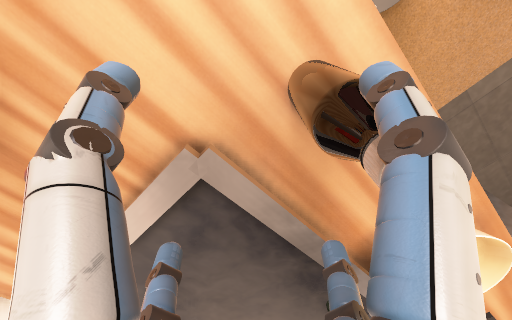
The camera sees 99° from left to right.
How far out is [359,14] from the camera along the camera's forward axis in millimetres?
218

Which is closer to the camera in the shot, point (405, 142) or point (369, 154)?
point (405, 142)

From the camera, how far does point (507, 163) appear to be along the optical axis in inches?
54.65

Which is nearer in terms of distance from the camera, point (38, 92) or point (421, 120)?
point (421, 120)

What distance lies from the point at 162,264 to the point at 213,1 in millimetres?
229

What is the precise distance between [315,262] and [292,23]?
360 mm

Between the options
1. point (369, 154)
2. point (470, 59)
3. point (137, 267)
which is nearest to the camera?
point (369, 154)

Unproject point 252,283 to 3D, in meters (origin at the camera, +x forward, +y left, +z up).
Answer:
(0.411, 0.006, -0.229)

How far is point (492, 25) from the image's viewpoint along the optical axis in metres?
1.004

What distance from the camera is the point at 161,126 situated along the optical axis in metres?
0.272

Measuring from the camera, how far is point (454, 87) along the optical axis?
3.736 feet

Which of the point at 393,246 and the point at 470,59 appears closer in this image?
the point at 393,246

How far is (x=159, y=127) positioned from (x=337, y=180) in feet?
0.820

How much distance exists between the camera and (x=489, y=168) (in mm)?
1404

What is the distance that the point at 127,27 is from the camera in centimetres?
22.0

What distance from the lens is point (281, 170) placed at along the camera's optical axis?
1.008 ft

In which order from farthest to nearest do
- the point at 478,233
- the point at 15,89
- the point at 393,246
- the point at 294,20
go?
the point at 478,233
the point at 15,89
the point at 294,20
the point at 393,246

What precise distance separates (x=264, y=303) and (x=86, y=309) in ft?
1.601

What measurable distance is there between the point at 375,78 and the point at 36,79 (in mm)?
330

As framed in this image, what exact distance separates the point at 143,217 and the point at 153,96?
0.552 feet

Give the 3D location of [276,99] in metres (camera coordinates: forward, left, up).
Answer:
(0.258, -0.024, 0.071)

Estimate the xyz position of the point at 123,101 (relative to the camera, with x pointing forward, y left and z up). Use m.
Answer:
(0.083, 0.050, 0.022)

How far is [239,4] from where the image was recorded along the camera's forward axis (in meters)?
0.212
